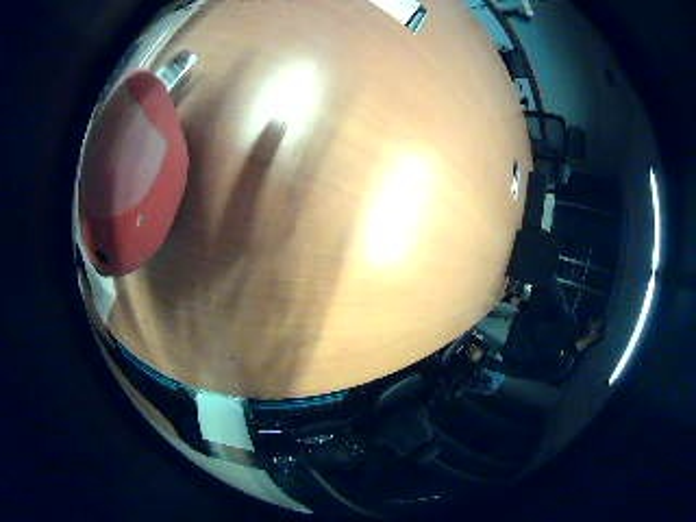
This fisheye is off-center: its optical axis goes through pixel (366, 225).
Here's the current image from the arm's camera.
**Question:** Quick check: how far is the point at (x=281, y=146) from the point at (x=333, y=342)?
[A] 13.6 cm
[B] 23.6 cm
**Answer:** [B] 23.6 cm

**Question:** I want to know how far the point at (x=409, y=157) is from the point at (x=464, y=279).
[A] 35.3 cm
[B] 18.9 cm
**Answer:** [A] 35.3 cm

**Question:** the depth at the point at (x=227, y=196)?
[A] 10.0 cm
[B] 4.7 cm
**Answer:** [A] 10.0 cm

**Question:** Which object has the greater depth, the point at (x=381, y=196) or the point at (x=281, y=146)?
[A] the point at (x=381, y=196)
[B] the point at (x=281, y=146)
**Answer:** [A] the point at (x=381, y=196)

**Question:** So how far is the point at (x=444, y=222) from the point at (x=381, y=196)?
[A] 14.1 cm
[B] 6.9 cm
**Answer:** [A] 14.1 cm

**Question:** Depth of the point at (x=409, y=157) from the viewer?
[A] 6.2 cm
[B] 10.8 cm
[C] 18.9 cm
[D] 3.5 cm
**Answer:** [C] 18.9 cm

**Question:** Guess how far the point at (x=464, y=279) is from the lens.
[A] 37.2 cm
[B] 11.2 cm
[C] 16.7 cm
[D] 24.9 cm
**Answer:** [A] 37.2 cm

